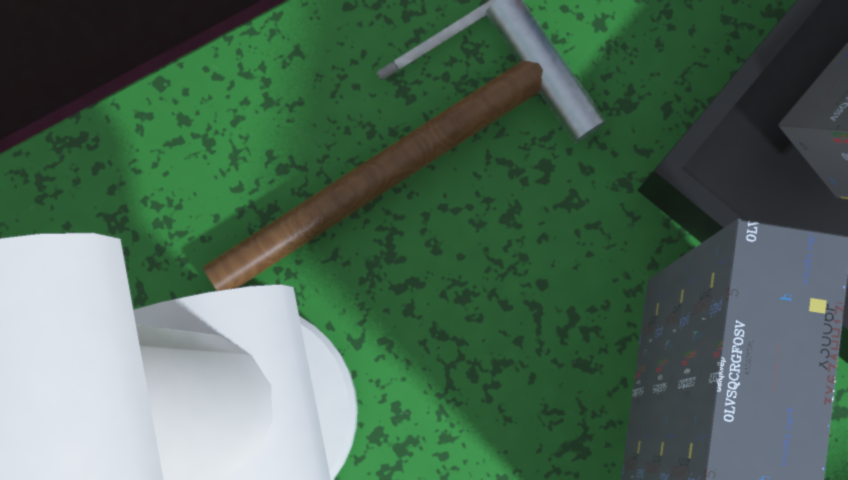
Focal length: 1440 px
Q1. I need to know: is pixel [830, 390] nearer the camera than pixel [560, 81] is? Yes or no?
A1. Yes.

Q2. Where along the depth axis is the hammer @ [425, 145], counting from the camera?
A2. Roughly 0.973 m.

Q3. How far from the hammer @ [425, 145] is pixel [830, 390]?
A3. Roughly 0.367 m.

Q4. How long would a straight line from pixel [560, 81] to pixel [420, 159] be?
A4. Roughly 0.109 m.

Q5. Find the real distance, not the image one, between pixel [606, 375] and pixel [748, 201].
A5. Roughly 0.155 m.

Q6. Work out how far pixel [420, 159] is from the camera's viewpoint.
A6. Roughly 0.975 m.

